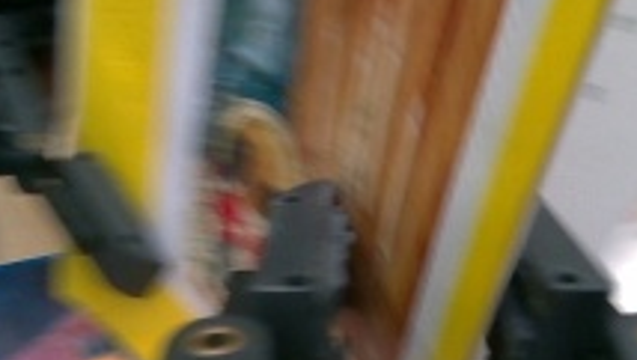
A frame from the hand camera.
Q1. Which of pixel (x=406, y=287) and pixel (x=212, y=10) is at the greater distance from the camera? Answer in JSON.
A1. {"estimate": "pixel (x=212, y=10)"}

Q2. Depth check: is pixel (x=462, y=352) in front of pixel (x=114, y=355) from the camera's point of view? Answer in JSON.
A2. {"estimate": true}

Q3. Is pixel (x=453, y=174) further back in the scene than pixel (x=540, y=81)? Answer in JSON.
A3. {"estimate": true}

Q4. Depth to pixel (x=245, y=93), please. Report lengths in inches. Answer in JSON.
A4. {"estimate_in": 5.5}

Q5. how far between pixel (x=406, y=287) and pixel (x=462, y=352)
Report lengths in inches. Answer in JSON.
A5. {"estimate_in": 0.9}

